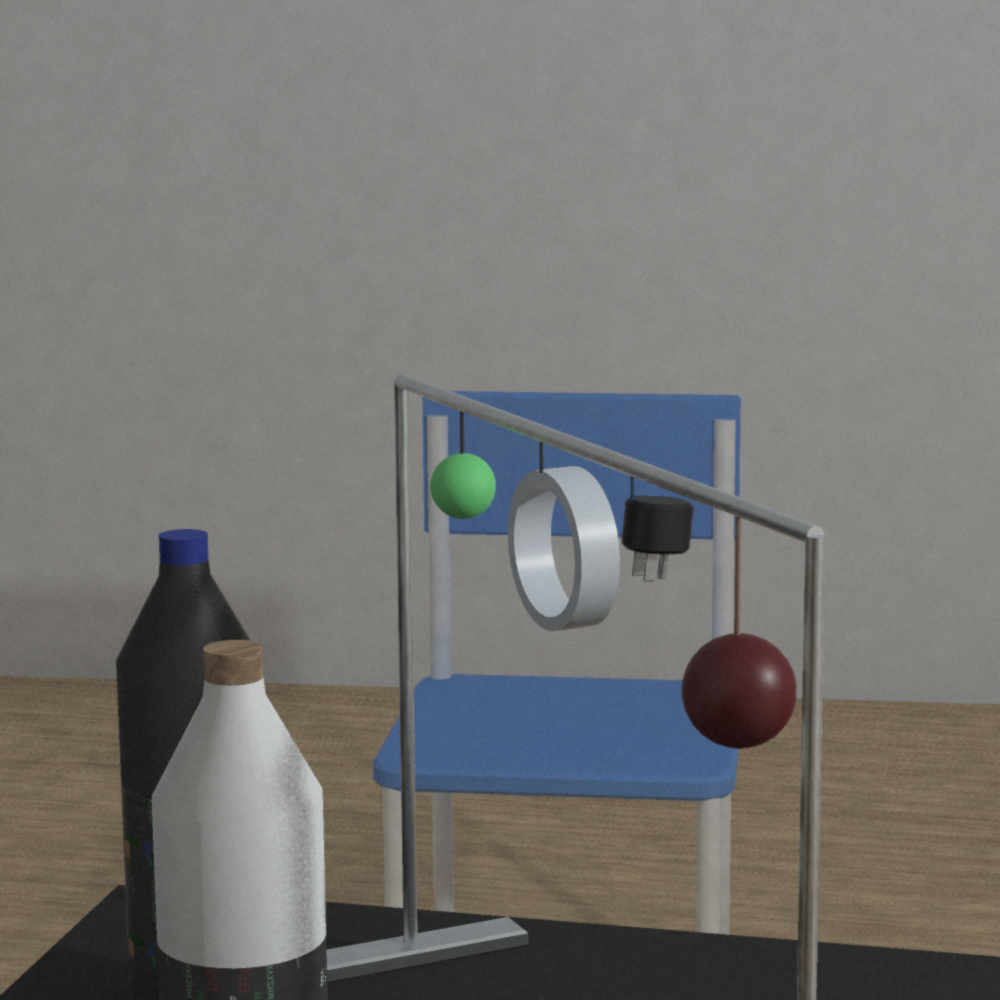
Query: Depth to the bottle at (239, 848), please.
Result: ~1.25m.
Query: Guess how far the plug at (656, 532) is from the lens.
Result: ~1.30m.
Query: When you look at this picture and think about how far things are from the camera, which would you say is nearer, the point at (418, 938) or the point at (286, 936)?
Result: The point at (286, 936).
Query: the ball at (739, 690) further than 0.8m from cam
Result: Yes.
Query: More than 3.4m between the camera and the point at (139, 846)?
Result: No.
